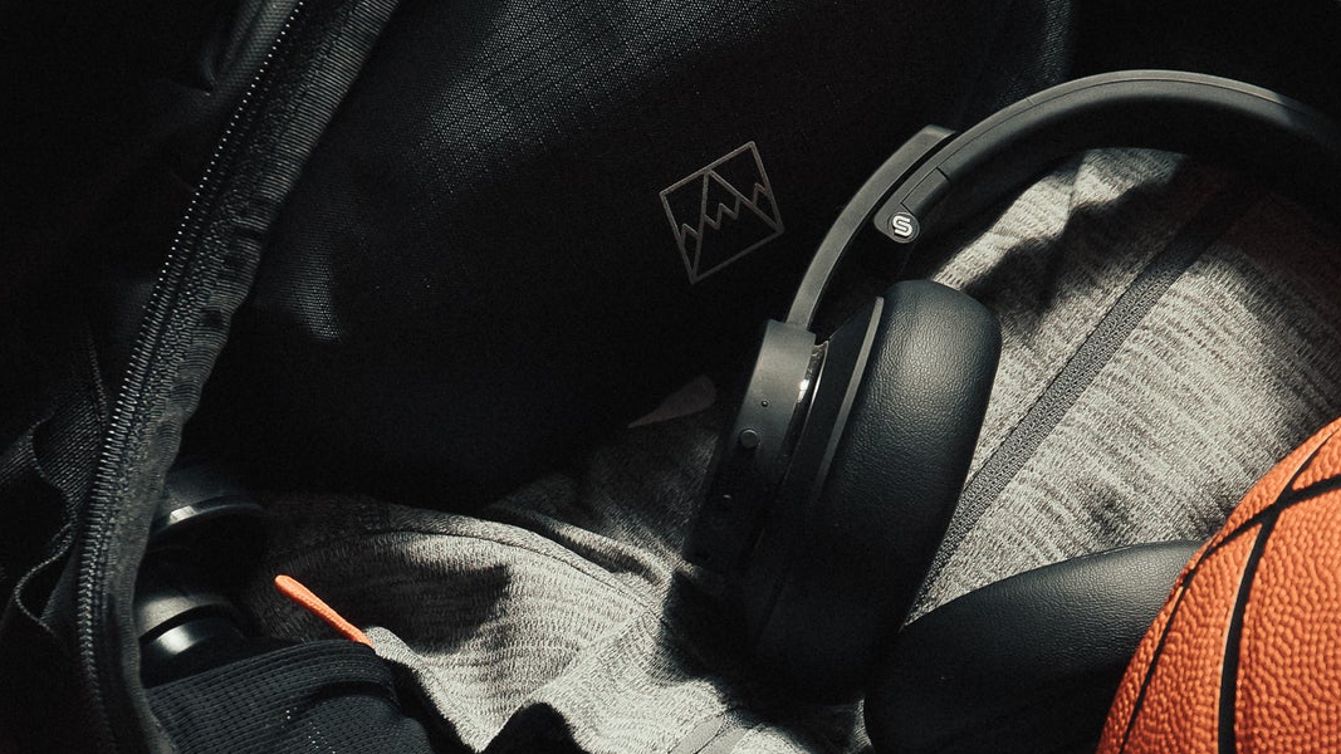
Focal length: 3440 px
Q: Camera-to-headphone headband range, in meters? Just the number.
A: 0.853
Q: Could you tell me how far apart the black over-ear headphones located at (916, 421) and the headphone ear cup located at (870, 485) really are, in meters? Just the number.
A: 0.018
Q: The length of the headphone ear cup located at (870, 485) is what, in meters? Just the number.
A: 0.098
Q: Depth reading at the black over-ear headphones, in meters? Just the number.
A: 0.785
